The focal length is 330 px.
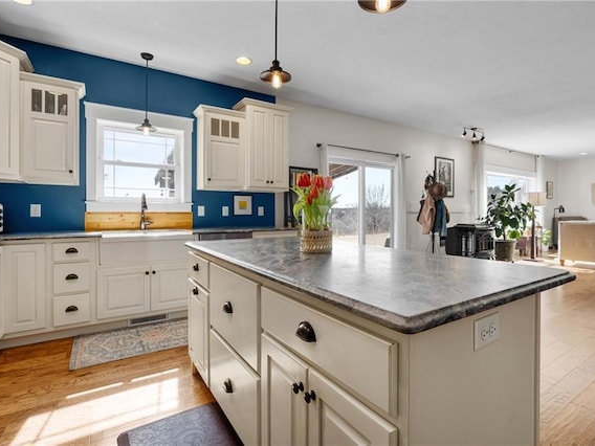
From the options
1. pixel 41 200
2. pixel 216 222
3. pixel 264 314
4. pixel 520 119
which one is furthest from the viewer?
pixel 520 119

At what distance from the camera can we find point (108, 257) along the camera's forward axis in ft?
9.79

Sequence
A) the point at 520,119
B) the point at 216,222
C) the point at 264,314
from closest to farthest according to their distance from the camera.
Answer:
the point at 264,314, the point at 216,222, the point at 520,119

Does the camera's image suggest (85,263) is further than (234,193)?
No

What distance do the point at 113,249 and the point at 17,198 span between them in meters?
1.01

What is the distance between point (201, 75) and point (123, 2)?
4.44 feet

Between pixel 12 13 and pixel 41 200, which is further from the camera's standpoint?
pixel 41 200

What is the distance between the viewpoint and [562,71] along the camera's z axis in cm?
357

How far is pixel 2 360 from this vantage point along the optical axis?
2492 millimetres

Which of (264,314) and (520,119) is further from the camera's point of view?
(520,119)

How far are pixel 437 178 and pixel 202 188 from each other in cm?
469

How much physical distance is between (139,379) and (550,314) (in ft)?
12.8

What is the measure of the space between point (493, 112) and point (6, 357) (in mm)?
6430

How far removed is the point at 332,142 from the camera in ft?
16.6

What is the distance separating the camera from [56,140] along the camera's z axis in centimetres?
297

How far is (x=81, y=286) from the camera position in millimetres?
2891

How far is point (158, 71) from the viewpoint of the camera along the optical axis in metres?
3.69

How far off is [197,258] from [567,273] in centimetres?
176

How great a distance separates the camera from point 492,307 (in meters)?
0.83

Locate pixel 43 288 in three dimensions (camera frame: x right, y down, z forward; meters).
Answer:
(-2.09, 0.54, 2.75)

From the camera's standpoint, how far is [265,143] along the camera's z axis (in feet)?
13.1

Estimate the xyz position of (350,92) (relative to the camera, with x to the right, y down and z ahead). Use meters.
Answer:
(0.70, -1.71, 4.31)

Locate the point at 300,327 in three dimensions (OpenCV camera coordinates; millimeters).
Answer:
(9, 313, 989)
